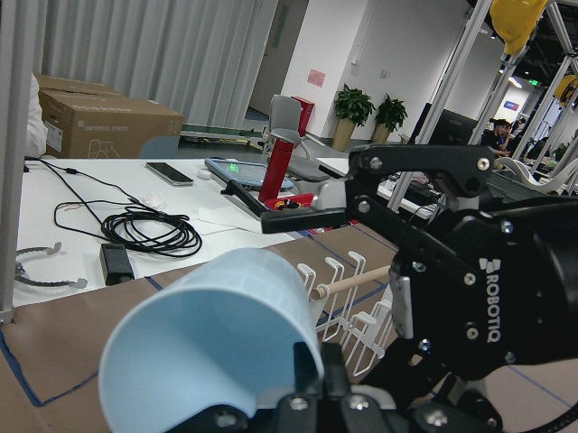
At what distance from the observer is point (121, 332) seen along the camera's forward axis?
0.484 feet

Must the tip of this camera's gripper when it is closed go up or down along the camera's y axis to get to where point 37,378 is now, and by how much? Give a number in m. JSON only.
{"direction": "down", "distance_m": 0.126}

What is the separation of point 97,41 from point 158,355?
3.813 m

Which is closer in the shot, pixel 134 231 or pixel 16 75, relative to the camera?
pixel 16 75

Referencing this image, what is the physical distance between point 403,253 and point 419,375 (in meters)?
0.058

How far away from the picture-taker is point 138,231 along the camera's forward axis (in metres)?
0.959

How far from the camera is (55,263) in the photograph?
79.0 centimetres

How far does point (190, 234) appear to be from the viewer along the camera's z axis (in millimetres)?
1051

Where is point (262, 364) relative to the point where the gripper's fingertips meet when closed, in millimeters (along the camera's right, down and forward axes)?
(-26, 10, 33)

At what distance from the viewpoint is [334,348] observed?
0.494 ft

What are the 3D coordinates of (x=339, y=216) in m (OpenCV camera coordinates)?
(0.020, -0.001, 0.179)

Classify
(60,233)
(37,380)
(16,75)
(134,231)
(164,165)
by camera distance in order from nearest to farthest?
(16,75), (37,380), (60,233), (134,231), (164,165)

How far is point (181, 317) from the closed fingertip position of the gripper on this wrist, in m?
0.063

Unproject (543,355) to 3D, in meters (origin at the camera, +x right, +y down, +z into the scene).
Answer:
(0.111, 0.061, 0.185)

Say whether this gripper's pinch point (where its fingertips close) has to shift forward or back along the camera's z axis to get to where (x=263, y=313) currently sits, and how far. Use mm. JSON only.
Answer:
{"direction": "forward", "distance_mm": 45}

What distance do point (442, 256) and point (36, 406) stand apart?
1.531 feet

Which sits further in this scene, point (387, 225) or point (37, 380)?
point (37, 380)

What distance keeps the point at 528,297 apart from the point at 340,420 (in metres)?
0.119

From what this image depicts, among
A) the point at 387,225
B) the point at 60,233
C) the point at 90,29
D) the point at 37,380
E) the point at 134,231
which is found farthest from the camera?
the point at 90,29

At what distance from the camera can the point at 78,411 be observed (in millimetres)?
456

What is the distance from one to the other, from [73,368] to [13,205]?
20.5cm

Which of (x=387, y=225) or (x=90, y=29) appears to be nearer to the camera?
(x=387, y=225)

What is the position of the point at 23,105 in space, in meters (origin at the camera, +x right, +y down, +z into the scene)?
(-0.271, -0.114, 0.423)

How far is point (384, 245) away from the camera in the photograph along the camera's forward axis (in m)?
1.218

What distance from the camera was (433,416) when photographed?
105 mm

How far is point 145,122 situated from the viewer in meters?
3.039

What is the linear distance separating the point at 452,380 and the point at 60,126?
2976mm
